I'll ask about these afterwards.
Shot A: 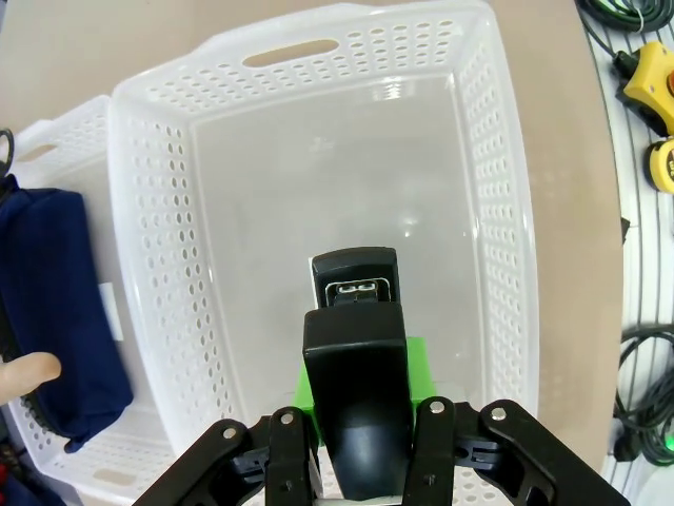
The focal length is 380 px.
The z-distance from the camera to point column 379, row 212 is 9.5 inches.
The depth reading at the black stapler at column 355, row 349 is 3.6 inches.
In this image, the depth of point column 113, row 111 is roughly 7.2 inches.
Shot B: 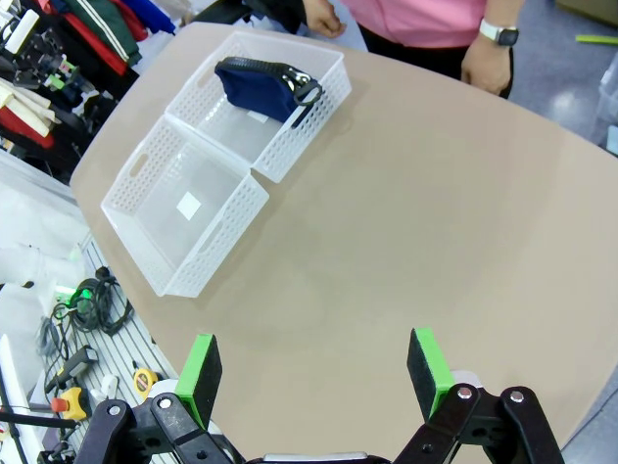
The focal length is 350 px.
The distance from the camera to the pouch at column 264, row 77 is 19.6 inches.
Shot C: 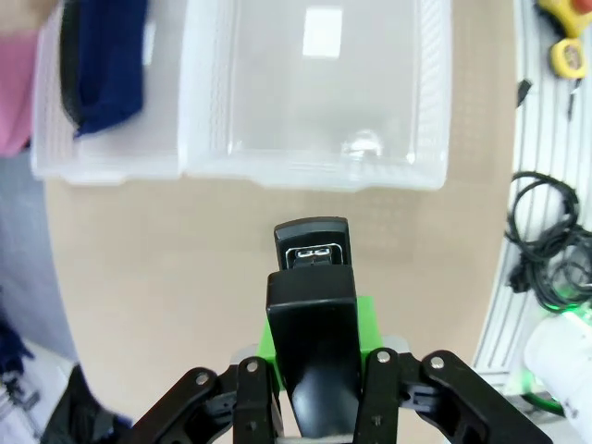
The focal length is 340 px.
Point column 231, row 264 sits 14.5 inches from the camera.
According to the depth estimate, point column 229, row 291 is 14.9 inches from the camera.
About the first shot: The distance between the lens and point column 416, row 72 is 8.7 inches.
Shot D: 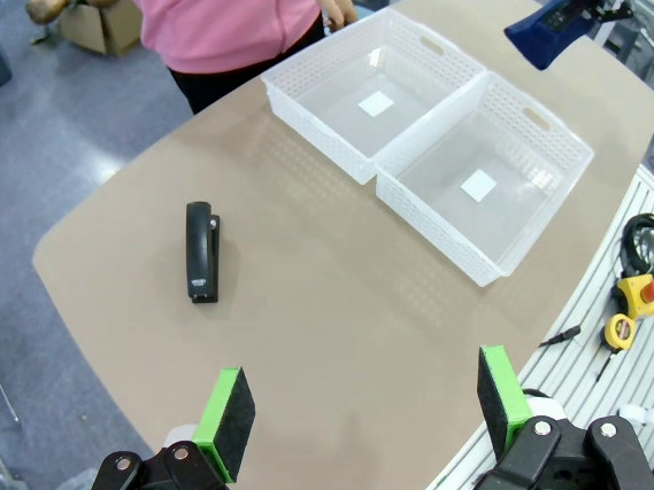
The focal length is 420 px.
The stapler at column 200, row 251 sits 18.6 inches from the camera.
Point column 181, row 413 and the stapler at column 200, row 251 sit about 7.6 inches from each other.
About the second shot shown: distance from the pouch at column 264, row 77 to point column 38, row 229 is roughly 73.0 inches
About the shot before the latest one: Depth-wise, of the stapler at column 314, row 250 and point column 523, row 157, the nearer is the stapler at column 314, row 250.
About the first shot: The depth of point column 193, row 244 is 9.8 inches.
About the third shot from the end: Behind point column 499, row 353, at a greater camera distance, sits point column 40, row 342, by 24.1 inches.
